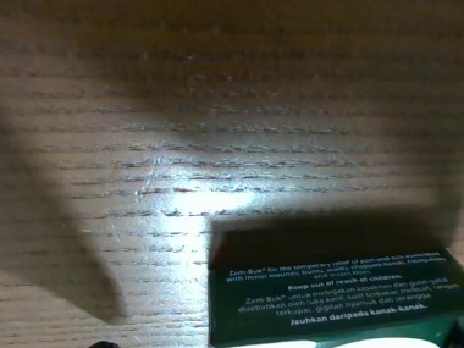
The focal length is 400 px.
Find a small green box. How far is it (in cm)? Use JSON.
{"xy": [331, 329], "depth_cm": 8.1}
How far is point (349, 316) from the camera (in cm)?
8.3
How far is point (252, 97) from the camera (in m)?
0.08
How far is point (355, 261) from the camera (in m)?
0.10
